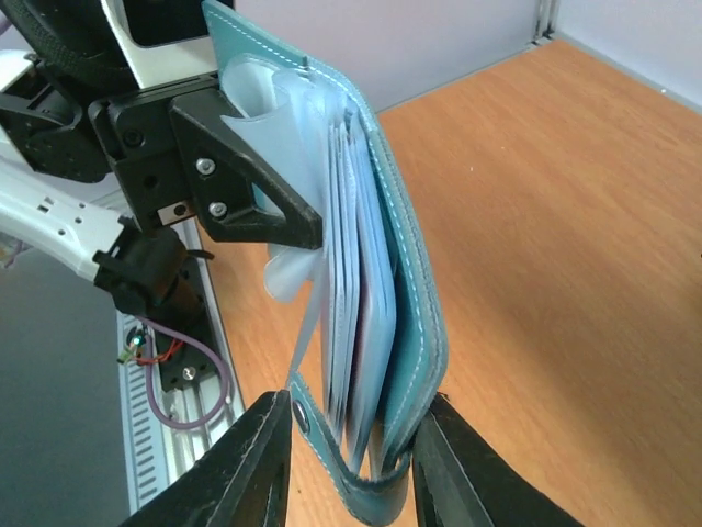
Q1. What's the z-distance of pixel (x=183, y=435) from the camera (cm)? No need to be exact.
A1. 45

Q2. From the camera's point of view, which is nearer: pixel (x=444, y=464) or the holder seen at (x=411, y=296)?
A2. pixel (x=444, y=464)

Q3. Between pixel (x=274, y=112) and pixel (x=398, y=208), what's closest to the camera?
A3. pixel (x=398, y=208)

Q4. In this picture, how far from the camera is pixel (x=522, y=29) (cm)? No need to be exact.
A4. 81

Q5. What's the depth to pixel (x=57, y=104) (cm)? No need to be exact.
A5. 26

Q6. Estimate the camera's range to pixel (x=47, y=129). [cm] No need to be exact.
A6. 26

